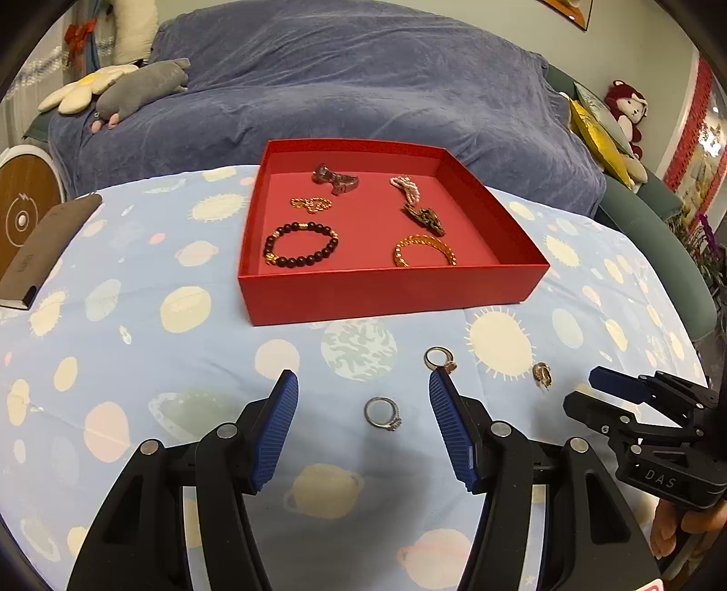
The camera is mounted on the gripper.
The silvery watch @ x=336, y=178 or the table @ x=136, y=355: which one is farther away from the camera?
the silvery watch
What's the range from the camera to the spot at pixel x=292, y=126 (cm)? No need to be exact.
63 cm
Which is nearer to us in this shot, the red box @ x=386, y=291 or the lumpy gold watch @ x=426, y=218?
the red box
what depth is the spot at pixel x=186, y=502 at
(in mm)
106 mm
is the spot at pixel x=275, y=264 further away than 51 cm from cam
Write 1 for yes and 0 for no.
0
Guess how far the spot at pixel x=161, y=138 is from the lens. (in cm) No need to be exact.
56 cm
